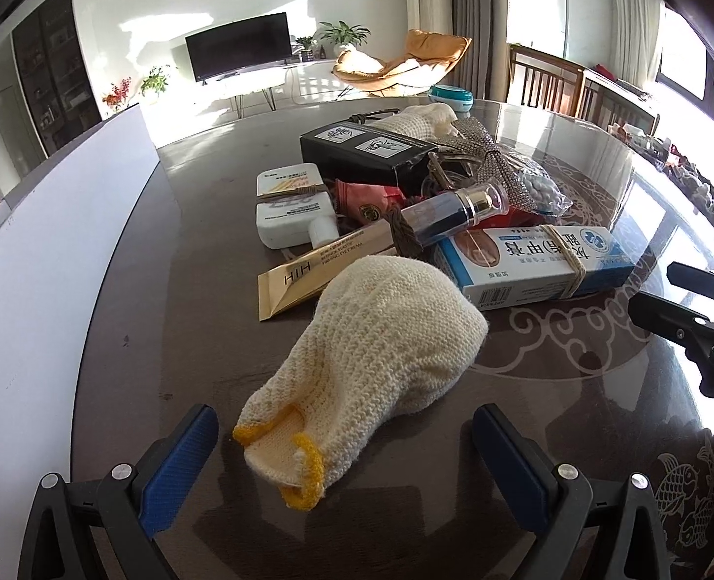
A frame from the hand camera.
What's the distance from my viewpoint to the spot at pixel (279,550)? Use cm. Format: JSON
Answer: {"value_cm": 7.8}
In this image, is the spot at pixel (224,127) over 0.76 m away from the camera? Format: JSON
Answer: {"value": false}
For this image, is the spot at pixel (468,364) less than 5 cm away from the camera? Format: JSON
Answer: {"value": false}
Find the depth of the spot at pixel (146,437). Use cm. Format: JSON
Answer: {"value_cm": 10.4}
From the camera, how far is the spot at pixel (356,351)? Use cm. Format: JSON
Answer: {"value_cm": 8.8}
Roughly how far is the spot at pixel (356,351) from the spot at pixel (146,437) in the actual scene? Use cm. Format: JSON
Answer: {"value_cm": 11.0}
